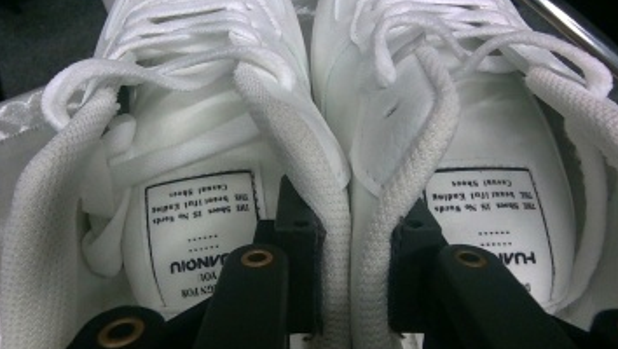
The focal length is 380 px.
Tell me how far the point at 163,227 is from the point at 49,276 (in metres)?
0.049

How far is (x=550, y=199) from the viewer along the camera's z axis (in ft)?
0.463

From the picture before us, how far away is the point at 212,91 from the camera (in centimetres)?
15.2

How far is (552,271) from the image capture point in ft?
0.433

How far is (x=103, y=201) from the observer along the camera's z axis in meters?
0.122

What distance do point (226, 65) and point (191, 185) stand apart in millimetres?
48

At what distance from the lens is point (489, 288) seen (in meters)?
0.065

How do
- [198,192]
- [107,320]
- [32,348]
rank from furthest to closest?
1. [198,192]
2. [32,348]
3. [107,320]

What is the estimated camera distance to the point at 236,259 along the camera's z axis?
7.3 centimetres

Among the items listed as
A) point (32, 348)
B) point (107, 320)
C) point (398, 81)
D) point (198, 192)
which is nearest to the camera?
point (107, 320)

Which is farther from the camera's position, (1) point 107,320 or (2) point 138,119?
(2) point 138,119

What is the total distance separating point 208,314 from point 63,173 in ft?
0.197

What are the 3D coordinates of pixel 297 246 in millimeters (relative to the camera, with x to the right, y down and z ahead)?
(-2, 16, 81)

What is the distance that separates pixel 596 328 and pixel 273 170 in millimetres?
111

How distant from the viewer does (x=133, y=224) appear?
133 mm

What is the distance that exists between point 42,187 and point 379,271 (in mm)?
80

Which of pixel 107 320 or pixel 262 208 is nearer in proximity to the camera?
pixel 107 320

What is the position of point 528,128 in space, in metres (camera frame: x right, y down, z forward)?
(0.089, -0.019, 0.154)

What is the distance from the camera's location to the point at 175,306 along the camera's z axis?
0.125 metres

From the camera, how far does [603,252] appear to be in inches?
4.64

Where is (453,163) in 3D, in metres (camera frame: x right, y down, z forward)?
(0.057, -0.004, 0.150)

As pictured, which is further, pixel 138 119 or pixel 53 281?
pixel 138 119

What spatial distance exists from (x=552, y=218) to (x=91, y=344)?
0.147 meters
